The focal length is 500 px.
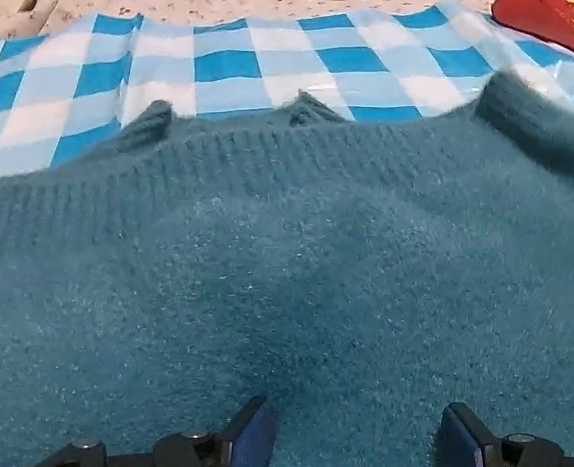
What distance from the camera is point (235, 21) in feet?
1.617

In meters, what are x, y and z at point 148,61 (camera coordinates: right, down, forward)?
(-0.121, -0.148, 0.399)

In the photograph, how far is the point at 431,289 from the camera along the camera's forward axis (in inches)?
6.49

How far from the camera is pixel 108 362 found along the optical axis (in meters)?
0.146

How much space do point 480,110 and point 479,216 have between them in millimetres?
85

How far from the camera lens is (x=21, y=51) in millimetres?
416

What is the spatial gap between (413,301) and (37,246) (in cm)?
14.9

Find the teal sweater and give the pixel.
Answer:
(289, 287)

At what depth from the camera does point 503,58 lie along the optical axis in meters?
0.422

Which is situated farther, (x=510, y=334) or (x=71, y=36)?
(x=71, y=36)

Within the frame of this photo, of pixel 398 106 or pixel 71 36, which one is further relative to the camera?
pixel 71 36

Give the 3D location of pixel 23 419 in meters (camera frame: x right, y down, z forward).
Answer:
(-0.084, 0.054, 0.132)

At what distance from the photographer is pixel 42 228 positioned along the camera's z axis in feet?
0.636

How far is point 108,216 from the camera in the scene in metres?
0.197

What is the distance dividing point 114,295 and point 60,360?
0.031 meters

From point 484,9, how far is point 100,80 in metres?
0.539

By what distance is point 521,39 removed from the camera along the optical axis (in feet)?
1.490

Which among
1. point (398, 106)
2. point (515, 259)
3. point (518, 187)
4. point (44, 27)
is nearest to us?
point (515, 259)
